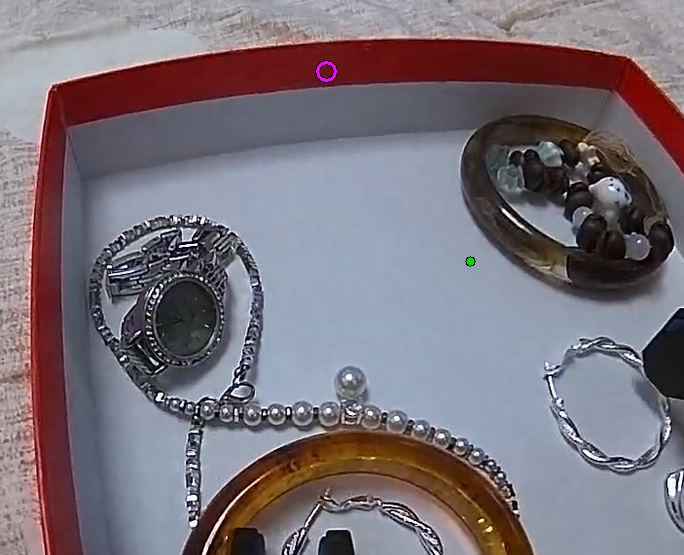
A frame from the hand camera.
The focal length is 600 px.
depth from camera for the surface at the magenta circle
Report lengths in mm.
183

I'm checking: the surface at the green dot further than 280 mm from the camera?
No.

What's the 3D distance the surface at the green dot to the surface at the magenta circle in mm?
74

